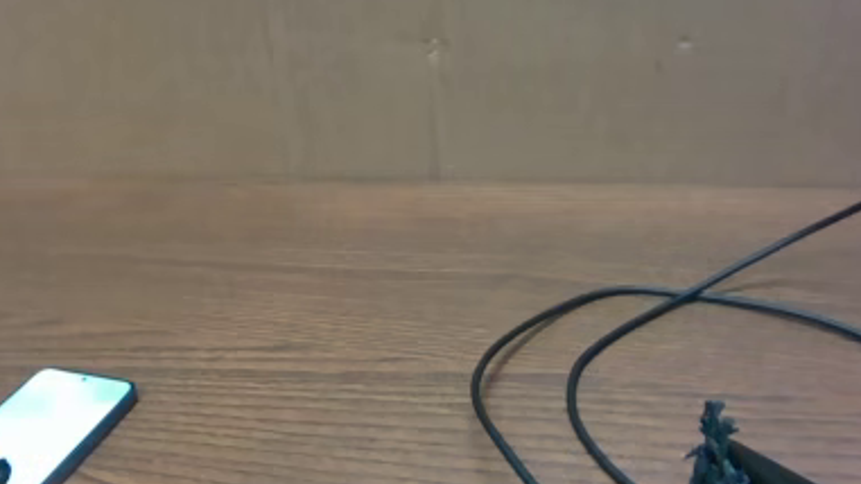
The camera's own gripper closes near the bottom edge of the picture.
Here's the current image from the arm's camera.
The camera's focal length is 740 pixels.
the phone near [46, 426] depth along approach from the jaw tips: 24.4 centimeters
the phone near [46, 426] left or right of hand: left
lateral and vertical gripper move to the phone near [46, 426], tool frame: left 16.4 centimeters, down 20.7 centimeters
